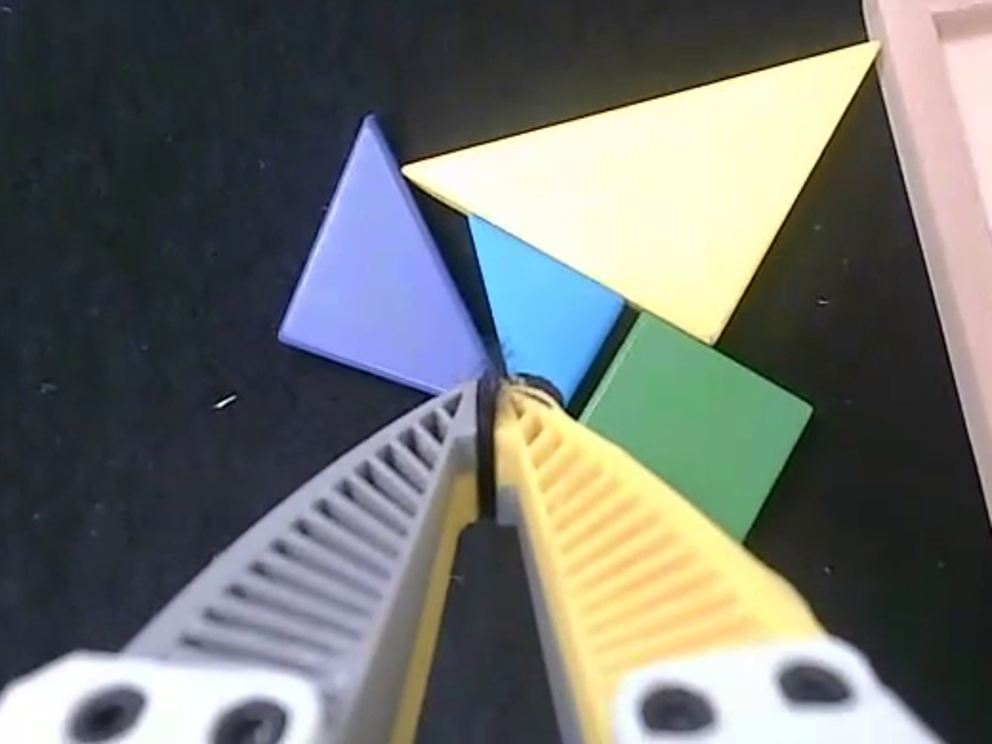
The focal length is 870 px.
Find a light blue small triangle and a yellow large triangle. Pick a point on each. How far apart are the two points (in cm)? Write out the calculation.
Light blue small triangle: pixel (538, 315), depth ≈ 15.9 cm
Yellow large triangle: pixel (668, 182), depth ≈ 16.4 cm
Difference in the image plane ≈ 3.5 cm
Depth difference = 16.4 - 15.9 = 0.5 cm
Straight-line distance = √(difference in the image plane² + depth difference²) = √(3.5² + 0.5²) = 3.5 cm
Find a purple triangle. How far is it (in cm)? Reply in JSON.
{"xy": [378, 271], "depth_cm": 16.2}
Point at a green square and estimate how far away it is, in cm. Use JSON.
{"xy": [695, 420], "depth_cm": 15.4}
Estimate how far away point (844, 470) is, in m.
0.158
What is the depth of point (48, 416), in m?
0.175
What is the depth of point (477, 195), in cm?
16.6
